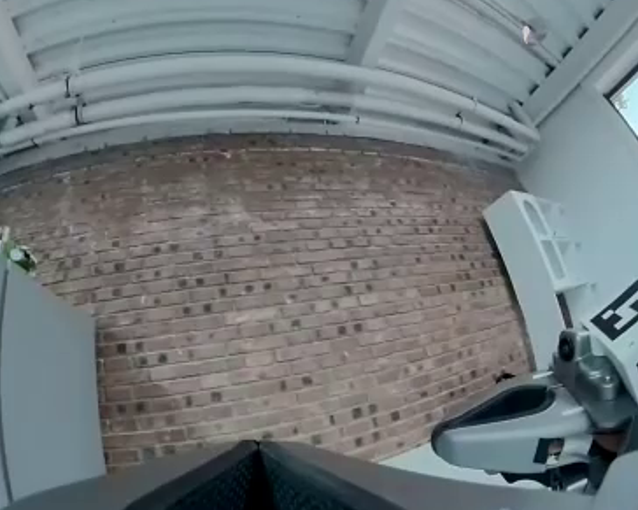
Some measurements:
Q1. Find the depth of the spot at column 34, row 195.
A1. Somewhere near 94.6 cm.

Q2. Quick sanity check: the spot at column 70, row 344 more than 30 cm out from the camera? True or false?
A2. True.

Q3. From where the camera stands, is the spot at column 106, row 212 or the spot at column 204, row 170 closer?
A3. The spot at column 106, row 212, I think.

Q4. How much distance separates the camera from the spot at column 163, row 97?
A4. It's about 111.6 cm away.

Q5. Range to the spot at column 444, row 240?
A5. It's roughly 161.8 cm from the lens.

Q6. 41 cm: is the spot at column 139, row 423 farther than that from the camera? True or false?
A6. True.

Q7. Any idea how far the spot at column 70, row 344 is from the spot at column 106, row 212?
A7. Straight line: 72.6 cm.

